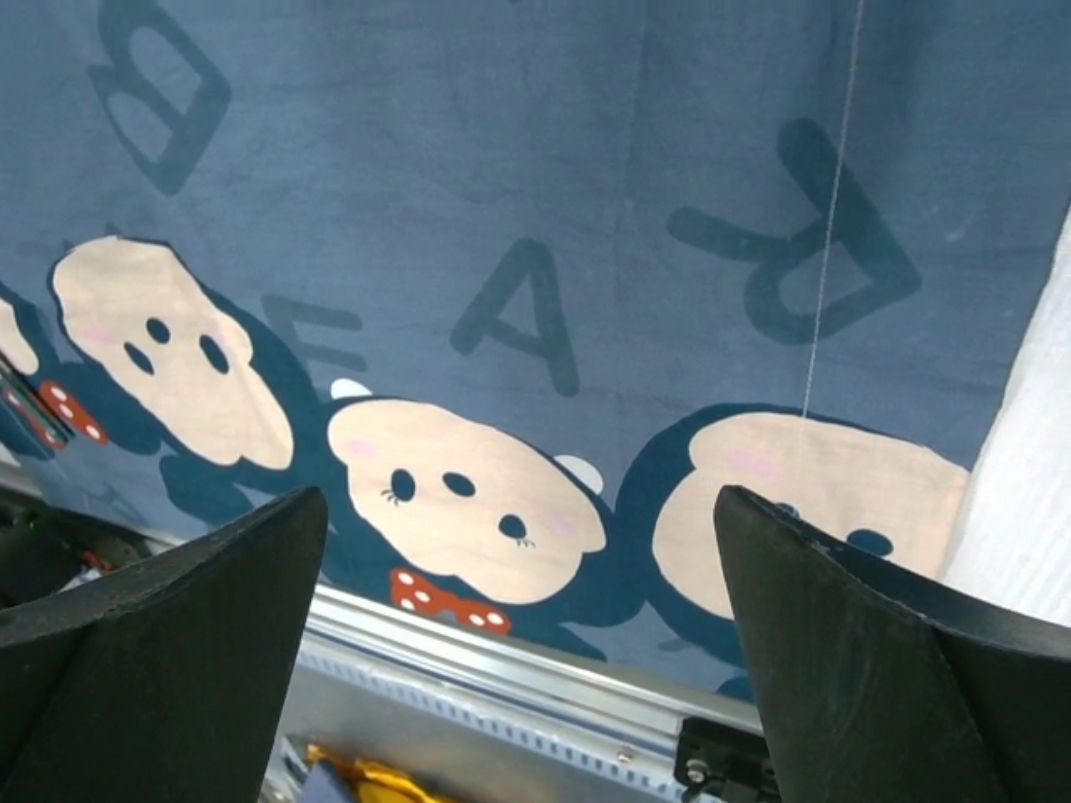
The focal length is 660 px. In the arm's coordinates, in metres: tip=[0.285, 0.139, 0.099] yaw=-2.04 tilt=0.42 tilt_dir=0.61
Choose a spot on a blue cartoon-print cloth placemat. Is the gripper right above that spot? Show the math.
Blue cartoon-print cloth placemat: pixel (466, 268)
Where the gripper would land: (618, 317)
Error right in the picture ≈ -0.053 m
Error up in the picture ≈ 0.008 m
Picture right, in the arm's axes = (cos(yaw), sin(yaw)) = (cos(-2.04), sin(-2.04)) = (-0.452, -0.892)
Picture up, in the arm's axes = (-sin(yaw), cos(yaw)) = (0.892, -0.452)
Move = error right * picture right + error up * picture up = -0.053 * (-0.452, -0.892) + 0.008 * (0.892, -0.452) = (0.031, 0.044) m
New position = tip + move = (0.285, 0.139) + (0.031, 0.044) = (0.316, 0.183) m
Length of the move = sqrt(0.031^2 + 0.044^2) = 0.054 m
Lined up (within 0.02 m)? 0.054 >= 0.02, so no
